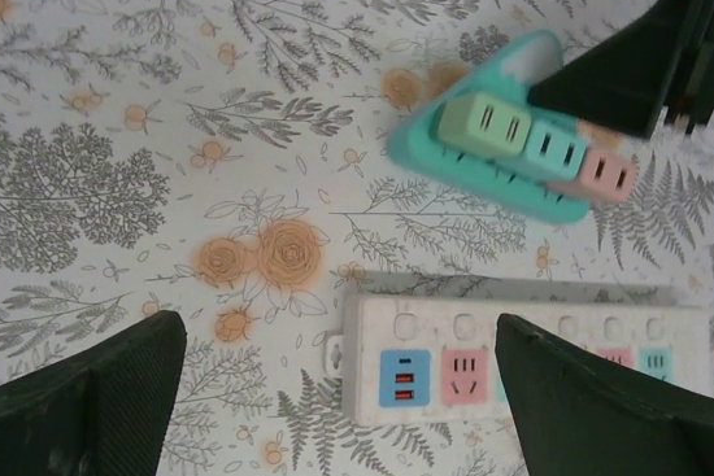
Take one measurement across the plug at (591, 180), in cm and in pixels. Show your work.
Actual size ≈ 3.3 cm
Opposite edges: (586, 198), (602, 149)
Size in pixels = √((602 − 586)² + (198 − 149)²) = 52 px
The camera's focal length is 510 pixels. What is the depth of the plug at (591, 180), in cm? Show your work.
Depth = focal length × actual size / size in pixels = 510 × 3.3 / 52 = 32.4 cm
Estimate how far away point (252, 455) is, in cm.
30.5
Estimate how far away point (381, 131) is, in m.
0.349
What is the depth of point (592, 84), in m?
0.303
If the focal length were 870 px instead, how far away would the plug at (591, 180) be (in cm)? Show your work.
Depth = focal length × actual size / size in pixels = 870 × 3.3 / 52 = 55.2 cm
